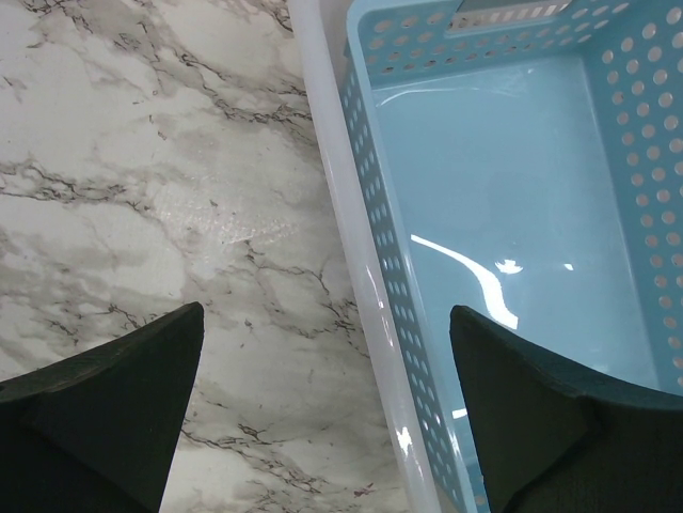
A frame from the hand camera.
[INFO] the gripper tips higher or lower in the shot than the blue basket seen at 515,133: lower
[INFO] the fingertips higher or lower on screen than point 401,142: lower
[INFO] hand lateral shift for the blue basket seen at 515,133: right by 13.3 cm
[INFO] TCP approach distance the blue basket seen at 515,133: 18.9 cm
